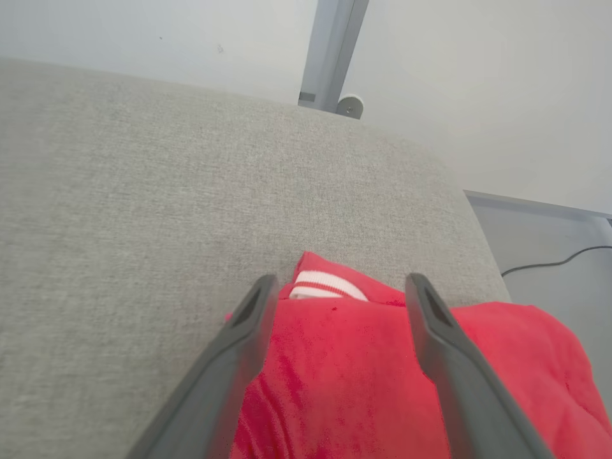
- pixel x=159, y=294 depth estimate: 163 millimetres
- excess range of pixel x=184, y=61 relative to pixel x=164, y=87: 150 millimetres
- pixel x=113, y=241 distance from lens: 173 millimetres
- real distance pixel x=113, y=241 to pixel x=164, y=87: 158 millimetres
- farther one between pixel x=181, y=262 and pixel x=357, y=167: Pixel x=357, y=167
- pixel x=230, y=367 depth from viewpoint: 76 millimetres
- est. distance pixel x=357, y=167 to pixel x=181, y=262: 164 millimetres
